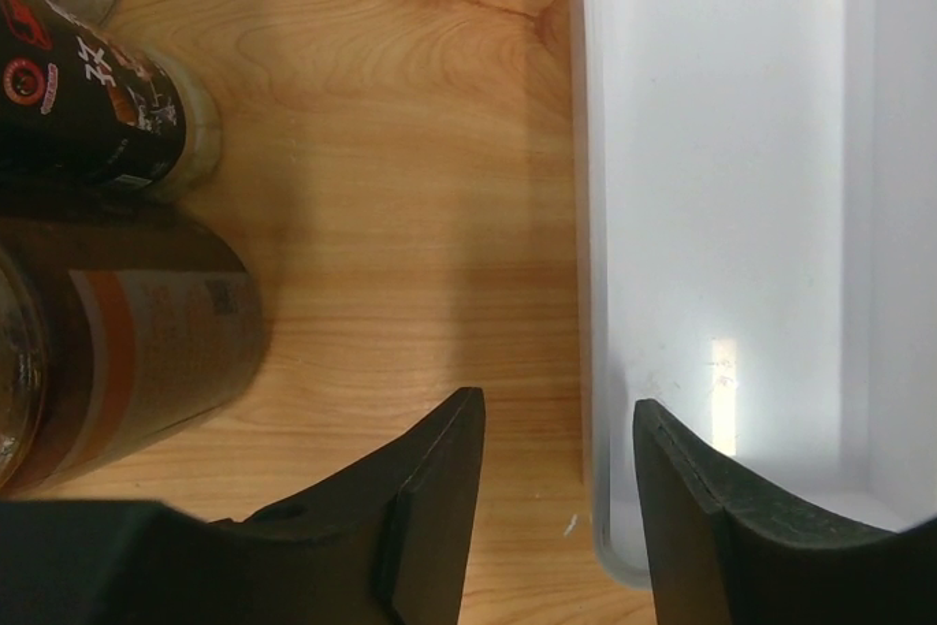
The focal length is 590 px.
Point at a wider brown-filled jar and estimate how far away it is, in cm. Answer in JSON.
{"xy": [115, 317], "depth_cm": 10.5}
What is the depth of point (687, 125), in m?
0.16
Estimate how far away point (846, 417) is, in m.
0.17
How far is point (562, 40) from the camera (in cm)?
15.9
